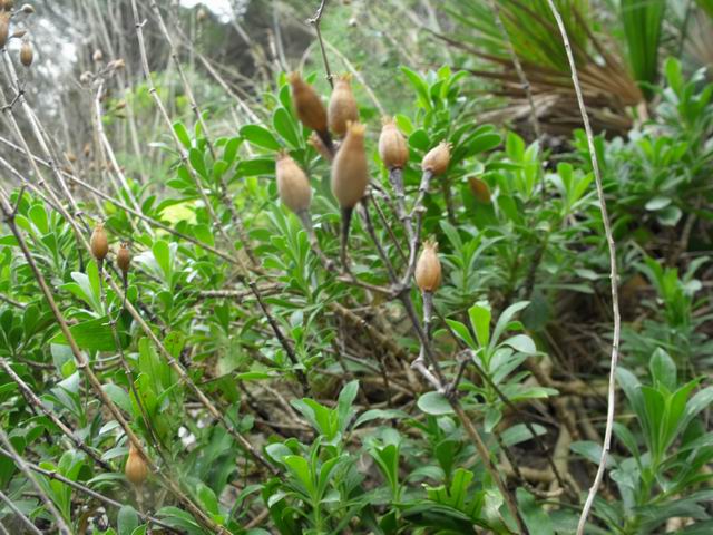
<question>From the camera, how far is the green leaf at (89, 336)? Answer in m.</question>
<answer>It's roughly 0.484 m from the lens.</answer>
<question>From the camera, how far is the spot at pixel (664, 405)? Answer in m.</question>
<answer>It's roughly 0.492 m from the lens.</answer>
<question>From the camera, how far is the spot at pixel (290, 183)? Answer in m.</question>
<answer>It's roughly 0.362 m from the lens.</answer>
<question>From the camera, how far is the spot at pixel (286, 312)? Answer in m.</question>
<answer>It's roughly 0.536 m from the lens.</answer>
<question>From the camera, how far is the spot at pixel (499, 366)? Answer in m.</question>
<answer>It's roughly 0.493 m from the lens.</answer>
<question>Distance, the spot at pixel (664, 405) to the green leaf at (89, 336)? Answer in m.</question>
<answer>About 0.274 m apart.</answer>
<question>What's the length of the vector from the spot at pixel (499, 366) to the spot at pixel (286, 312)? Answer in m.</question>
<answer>Roughly 0.116 m.</answer>
